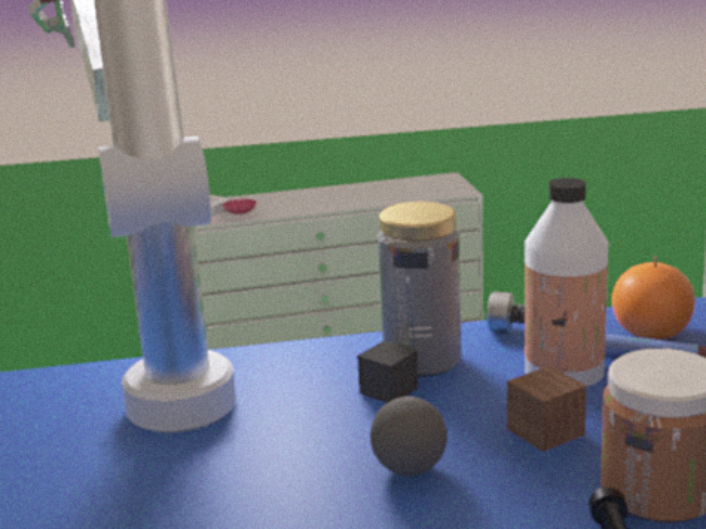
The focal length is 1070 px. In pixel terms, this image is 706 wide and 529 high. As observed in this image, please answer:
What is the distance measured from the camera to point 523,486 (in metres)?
0.764

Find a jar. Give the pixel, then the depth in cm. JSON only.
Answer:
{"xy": [421, 283], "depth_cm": 89.5}

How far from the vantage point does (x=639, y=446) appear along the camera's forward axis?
2.280ft

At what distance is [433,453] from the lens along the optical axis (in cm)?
76.3

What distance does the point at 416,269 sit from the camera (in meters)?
0.891

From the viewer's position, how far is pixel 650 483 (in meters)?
0.700

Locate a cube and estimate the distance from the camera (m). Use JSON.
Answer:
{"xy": [387, 372], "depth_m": 0.881}

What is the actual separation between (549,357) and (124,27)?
1.405ft

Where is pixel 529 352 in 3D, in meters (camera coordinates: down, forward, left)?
(0.075, 0.911, -0.151)

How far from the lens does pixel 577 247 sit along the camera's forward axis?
2.813 feet

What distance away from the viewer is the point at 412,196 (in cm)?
290.6

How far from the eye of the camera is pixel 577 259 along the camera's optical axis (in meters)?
0.857

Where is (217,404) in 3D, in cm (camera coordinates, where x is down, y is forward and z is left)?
(11.3, 87.2, 10.9)

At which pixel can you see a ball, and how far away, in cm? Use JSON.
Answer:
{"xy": [407, 436], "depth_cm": 75.6}
